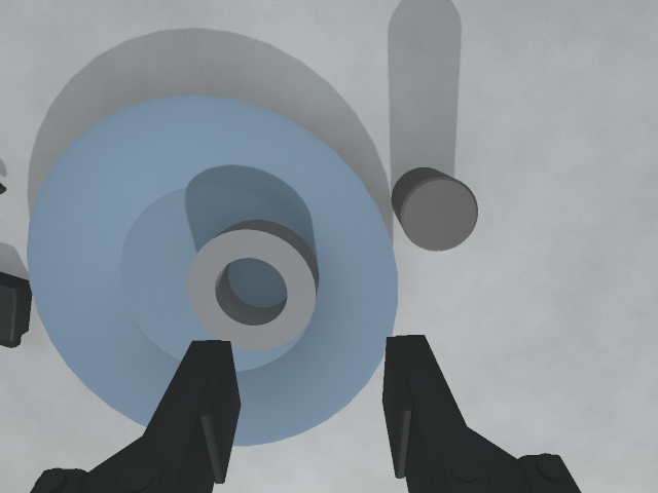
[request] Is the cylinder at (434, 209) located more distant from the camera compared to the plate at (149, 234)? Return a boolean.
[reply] false
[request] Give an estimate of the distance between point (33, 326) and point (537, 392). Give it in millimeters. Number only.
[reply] 268
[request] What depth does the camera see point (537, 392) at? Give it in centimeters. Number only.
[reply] 20.7
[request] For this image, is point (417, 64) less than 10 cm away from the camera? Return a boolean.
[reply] false
